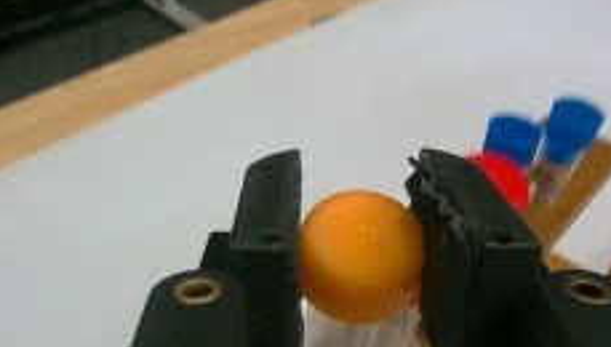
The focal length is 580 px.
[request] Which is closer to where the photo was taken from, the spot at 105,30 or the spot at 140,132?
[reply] The spot at 140,132
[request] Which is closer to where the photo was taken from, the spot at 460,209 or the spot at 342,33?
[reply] The spot at 460,209
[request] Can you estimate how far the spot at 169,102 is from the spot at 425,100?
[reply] Around 181 mm
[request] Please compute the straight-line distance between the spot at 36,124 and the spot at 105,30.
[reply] Around 1529 mm
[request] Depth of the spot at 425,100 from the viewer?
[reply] Around 412 mm
